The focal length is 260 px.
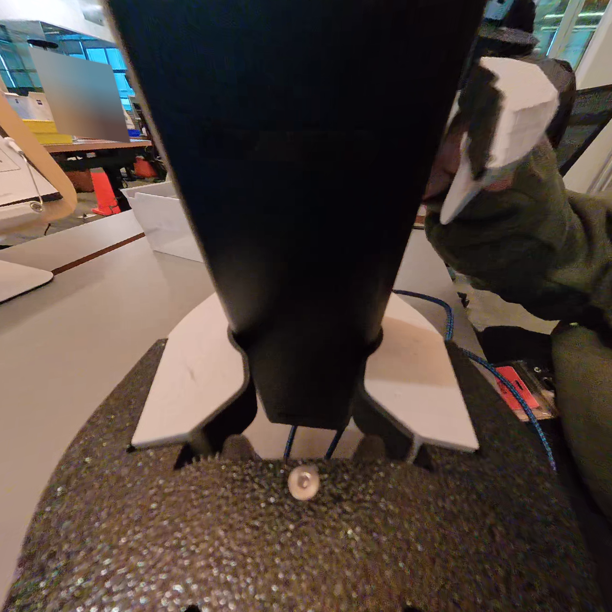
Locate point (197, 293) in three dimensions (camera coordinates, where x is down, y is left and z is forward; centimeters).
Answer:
(-1.8, 14.9, 35.4)

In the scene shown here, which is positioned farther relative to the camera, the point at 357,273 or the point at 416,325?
the point at 416,325

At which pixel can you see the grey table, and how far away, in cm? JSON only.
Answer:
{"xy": [83, 314], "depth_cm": 30.7}

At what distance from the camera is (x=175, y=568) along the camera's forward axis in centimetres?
3.9

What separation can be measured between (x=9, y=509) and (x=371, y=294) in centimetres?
24.5

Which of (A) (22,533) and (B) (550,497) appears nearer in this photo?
(B) (550,497)

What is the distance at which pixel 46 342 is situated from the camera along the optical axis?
0.268m

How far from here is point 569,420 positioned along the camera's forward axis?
9.05 inches

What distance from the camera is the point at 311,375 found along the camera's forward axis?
94 mm

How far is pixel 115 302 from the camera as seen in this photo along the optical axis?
1.080 ft

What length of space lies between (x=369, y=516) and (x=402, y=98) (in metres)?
0.069

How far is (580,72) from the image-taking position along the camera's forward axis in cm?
262.5

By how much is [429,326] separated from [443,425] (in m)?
0.041

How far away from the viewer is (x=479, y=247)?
25.0cm

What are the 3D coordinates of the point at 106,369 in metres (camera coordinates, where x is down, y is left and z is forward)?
(0.060, 0.187, 0.241)

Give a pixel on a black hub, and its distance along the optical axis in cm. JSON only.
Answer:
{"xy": [298, 165], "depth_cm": 4.8}

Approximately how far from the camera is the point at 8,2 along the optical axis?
4.322m

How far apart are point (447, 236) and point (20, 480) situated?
38.0 cm
